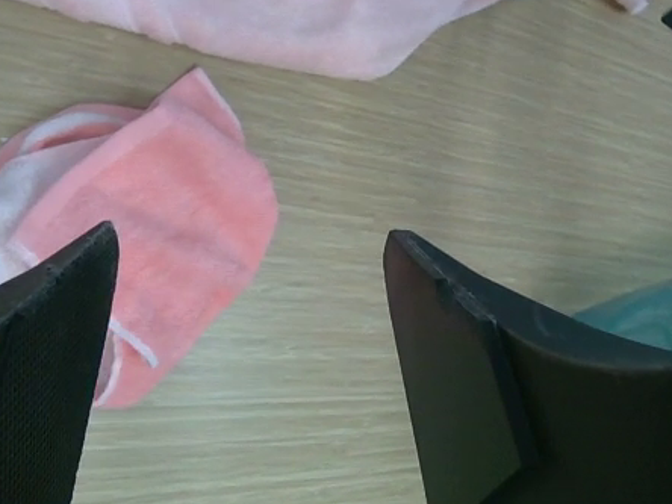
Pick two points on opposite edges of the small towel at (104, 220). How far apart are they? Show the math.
True span ~ 17.8 cm
Opposite edges: (11, 137), (213, 318)
Span in pixels = sqrt((213 - 11)**2 + (318 - 137)**2) = 271 px
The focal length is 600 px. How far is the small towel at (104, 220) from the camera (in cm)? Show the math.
Distance from the camera = focal length * true span / span in pixels = 600 * 17.8 / 271 = 39.4 cm
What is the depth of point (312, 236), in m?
0.47
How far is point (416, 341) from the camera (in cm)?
12.0
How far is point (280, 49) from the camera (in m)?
0.43
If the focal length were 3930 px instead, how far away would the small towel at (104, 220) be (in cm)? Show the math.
Distance from the camera = focal length * true span / span in pixels = 3930 * 17.8 / 271 = 258.1 cm
